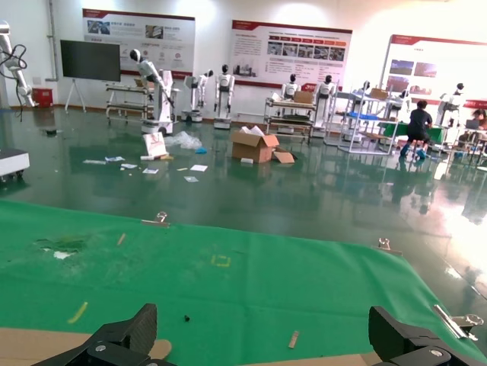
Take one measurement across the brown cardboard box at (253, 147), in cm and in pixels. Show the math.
Actual span ≈ 57.6 cm
Edges: (232, 145), (272, 149)
Span in pixels = √((272 - 232)² + (149 - 145)²) = 40 px
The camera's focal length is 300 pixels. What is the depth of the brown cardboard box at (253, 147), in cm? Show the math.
Distance from the camera = focal length × actual span / span in pixels = 300 × 57.6 / 40 = 432.0 cm
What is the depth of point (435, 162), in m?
5.608
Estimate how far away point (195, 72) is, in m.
6.722
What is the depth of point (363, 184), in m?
4.316
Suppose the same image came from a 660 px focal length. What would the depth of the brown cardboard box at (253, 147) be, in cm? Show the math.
Distance from the camera = focal length × actual span / span in pixels = 660 × 57.6 / 40 = 950.4 cm
